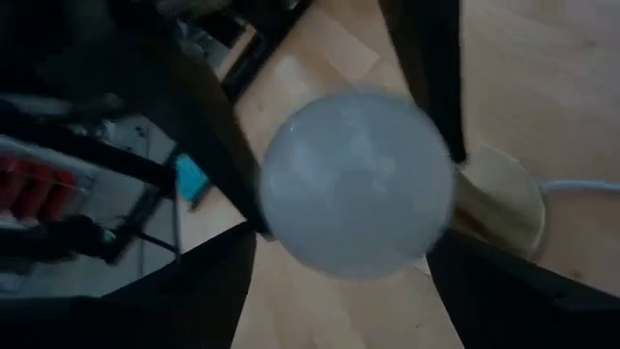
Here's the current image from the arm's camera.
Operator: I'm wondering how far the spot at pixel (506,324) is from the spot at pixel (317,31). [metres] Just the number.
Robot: 0.465
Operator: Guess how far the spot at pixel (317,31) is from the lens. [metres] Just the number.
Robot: 0.462
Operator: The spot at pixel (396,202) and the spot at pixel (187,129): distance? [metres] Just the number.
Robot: 0.068
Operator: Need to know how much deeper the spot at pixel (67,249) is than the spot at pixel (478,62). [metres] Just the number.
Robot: 0.391
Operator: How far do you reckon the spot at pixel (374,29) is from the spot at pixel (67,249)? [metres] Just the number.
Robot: 0.727
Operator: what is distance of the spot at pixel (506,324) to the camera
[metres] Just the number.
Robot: 0.070
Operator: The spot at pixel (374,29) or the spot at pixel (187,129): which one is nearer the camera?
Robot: spot at pixel (187,129)
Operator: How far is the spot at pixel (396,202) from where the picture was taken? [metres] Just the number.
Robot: 0.083
